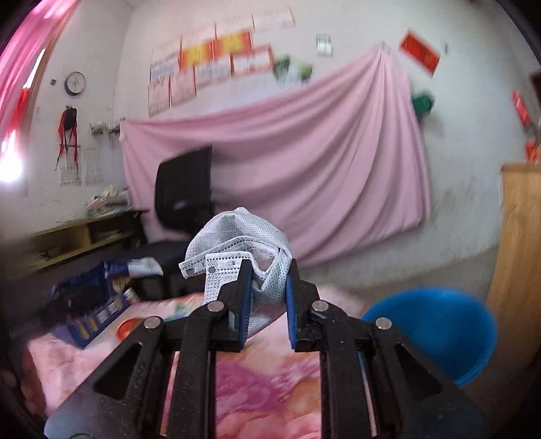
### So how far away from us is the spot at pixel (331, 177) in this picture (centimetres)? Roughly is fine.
108 cm

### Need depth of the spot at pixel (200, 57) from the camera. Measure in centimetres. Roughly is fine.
111 cm

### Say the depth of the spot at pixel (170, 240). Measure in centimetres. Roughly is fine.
111 cm

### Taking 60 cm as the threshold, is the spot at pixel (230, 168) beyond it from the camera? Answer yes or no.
Yes

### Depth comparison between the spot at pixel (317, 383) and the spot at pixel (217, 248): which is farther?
The spot at pixel (317, 383)

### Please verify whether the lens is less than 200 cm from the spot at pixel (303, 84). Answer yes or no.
Yes

